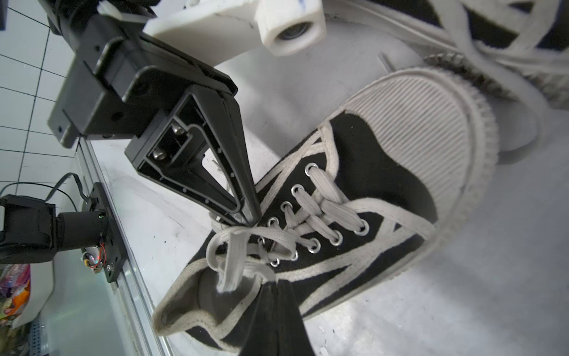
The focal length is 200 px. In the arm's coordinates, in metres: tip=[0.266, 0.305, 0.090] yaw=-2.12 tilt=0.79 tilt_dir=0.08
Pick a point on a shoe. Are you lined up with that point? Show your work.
Shoe: pixel (378, 187)
Where the gripper would land if lowered vertically: (304, 274)
Gap right in the picture ≈ 0.043 m
Gap up in the picture ≈ 0.049 m
Picture right, in the arm's axes = (cos(yaw), sin(yaw)) = (cos(-2.12), sin(-2.12)) = (-0.522, -0.853)
Picture up, in the arm's axes = (-sin(yaw), cos(yaw)) = (0.853, -0.522)
Move = gap right × picture right + gap up × picture up = 0.043 × (-0.522, -0.853) + 0.049 × (0.853, -0.522) = (0.019, -0.062) m
New position = tip + move = (0.266, 0.305) + (0.019, -0.062) = (0.285, 0.243) m
Distance to move = √(0.019² + (-0.062)²) = 0.065 m
Lined up (within 0.02 m)? 0.065 ≥ 0.02, so no
